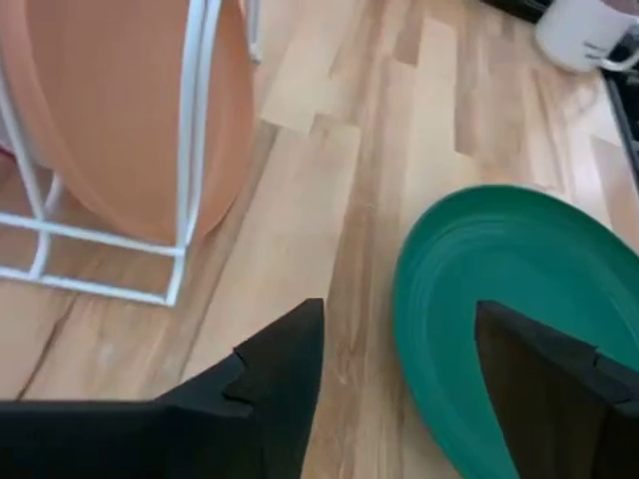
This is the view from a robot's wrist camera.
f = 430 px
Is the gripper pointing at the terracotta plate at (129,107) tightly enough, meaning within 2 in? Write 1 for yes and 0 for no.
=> 0
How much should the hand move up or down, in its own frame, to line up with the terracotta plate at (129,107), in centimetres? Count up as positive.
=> 4.7
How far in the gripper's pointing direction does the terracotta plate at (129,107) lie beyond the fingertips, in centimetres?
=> 12.7
